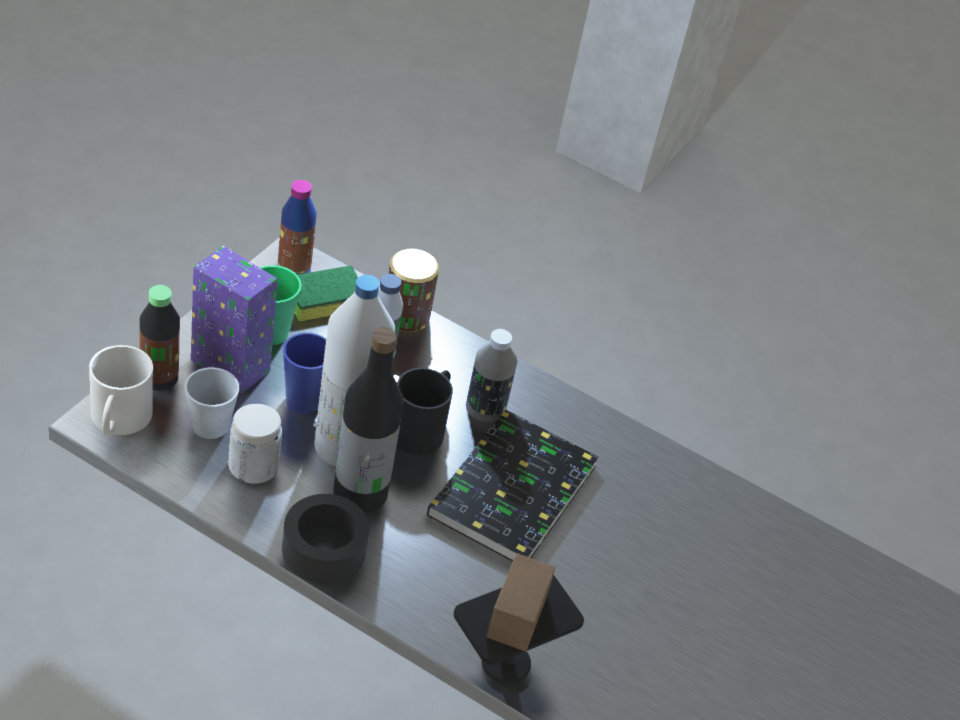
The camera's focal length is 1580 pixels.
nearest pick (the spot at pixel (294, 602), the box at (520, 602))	The box at (520, 602).
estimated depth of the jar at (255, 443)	2.1 metres.
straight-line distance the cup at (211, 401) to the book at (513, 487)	0.4 metres.
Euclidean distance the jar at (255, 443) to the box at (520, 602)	0.4 metres.
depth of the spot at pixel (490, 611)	1.9 metres.
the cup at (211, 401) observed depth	2.2 metres.
